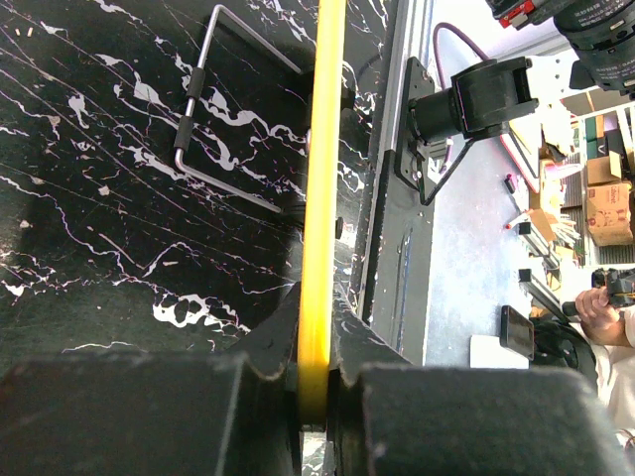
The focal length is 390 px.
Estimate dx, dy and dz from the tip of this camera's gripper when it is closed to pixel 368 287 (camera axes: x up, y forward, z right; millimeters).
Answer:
(-34, 302, 60)

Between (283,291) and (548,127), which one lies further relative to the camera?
(548,127)

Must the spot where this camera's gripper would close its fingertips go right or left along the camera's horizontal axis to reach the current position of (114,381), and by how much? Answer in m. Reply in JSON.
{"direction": "left", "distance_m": 0.016}

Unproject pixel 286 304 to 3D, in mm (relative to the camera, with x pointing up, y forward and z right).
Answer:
(-20, 120, -10)

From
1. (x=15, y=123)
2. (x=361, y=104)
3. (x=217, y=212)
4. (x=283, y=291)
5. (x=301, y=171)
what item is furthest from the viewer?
(x=361, y=104)

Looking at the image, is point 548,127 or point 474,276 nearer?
point 474,276

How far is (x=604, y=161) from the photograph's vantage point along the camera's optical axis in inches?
134.23

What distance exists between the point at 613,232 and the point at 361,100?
3.643m

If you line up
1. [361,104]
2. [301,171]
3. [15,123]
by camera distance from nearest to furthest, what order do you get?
1. [15,123]
2. [301,171]
3. [361,104]

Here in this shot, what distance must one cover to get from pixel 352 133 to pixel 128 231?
284 mm

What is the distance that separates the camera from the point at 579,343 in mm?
1024

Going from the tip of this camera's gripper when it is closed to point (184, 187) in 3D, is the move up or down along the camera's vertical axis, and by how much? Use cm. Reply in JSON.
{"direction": "up", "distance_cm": 6.0}

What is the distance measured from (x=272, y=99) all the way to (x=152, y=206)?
0.162 metres

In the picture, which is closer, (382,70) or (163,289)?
(163,289)

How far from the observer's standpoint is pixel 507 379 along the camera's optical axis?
0.111ft

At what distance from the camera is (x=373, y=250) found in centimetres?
46.3

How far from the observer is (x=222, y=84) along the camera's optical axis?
327mm

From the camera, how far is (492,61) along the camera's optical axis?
451 millimetres

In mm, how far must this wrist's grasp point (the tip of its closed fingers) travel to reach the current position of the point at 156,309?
165

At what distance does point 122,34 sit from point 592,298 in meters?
1.100

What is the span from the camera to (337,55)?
9.4 centimetres

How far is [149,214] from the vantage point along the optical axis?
0.888 feet

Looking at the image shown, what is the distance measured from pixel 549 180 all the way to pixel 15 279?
316.7 centimetres

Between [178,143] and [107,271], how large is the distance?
0.105 meters

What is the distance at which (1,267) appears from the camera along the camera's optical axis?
20.9 centimetres

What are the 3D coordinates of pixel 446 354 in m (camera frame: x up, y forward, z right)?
(-0.164, 0.560, 0.186)

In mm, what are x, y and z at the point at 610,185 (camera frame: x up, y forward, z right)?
(480, 3291, 2510)
